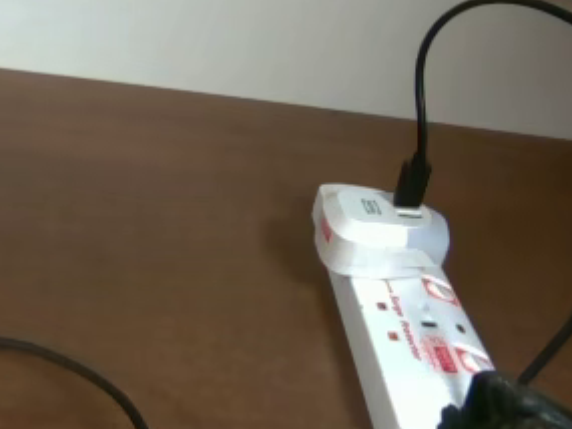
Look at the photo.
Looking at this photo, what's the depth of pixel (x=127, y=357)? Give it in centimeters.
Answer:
32.3
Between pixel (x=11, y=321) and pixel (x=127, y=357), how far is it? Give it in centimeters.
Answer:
6.4
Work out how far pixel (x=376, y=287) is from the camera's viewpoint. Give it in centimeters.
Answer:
37.5
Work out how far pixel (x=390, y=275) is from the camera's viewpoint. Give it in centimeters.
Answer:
38.0
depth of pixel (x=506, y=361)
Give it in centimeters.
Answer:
39.8
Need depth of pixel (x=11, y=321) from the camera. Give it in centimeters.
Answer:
32.2
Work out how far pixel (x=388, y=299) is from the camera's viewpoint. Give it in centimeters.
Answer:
36.9
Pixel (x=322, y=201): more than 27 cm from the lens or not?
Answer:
Yes.
